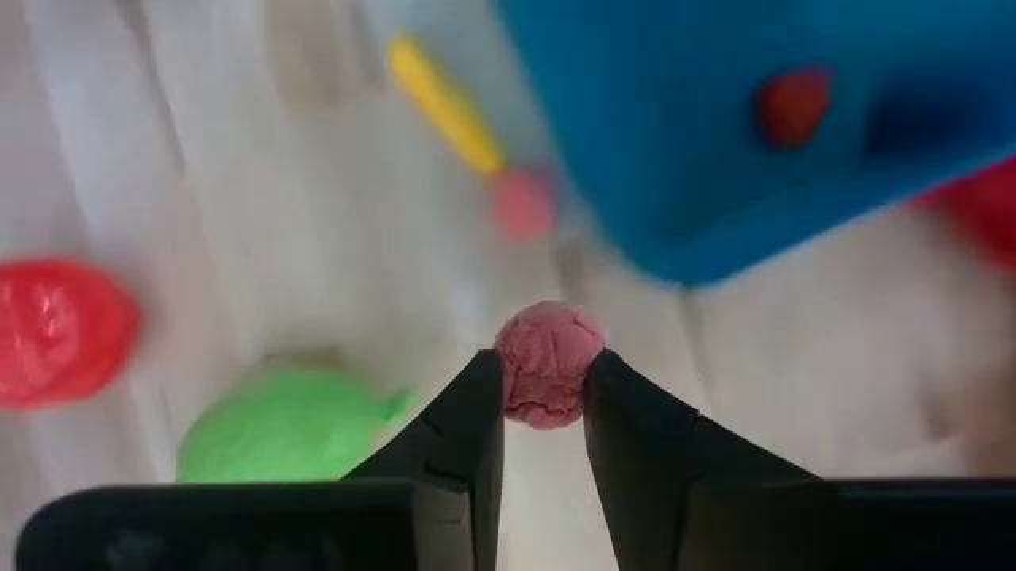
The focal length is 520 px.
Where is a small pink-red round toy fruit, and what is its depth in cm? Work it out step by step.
Position in the image: (548, 365)
Edges: (524, 422), (563, 303)
Size in pixels = sqrt((563 - 524)^2 + (422 - 303)^2) = 125 px
Actual size ≈ 2.6 cm
Distance = focal length * actual size / size in pixels = 520 * 2.6 / 125 = 10.8 cm
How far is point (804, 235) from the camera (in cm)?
15.0
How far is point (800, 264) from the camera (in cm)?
20.2
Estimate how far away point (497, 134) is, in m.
0.204
